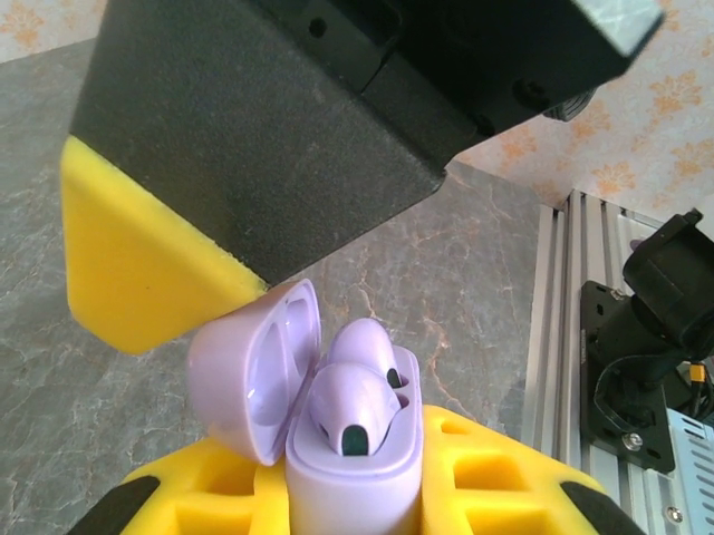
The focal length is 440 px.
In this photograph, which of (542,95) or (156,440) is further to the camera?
(156,440)

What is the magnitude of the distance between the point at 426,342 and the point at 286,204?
330 mm

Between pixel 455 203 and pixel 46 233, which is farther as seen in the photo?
pixel 455 203

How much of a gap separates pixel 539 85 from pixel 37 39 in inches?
29.37

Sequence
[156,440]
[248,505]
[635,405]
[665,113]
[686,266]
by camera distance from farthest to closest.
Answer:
1. [665,113]
2. [635,405]
3. [686,266]
4. [156,440]
5. [248,505]

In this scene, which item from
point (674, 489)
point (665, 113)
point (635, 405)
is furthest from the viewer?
point (665, 113)

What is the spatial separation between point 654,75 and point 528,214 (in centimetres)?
21.8

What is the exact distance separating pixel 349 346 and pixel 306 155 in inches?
1.37

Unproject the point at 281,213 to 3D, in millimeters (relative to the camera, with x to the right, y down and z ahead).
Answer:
(-10, -8, 65)

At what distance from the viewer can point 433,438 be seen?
0.239 feet

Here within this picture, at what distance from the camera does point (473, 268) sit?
46.3cm

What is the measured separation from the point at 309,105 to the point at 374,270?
0.367 metres

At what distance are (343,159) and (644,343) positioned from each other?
0.384 m

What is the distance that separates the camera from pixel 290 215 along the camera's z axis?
0.065 m

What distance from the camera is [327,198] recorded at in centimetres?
6.6

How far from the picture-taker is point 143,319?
2.87 inches

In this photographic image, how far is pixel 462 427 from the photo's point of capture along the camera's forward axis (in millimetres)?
77

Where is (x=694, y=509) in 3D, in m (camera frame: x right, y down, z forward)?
(0.250, 0.177, 0.319)

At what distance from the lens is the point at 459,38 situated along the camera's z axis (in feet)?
0.202

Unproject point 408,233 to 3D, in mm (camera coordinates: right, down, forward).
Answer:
(63, -38, 481)

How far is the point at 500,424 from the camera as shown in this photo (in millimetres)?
336

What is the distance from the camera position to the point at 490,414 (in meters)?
0.340

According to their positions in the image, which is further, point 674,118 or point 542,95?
point 674,118
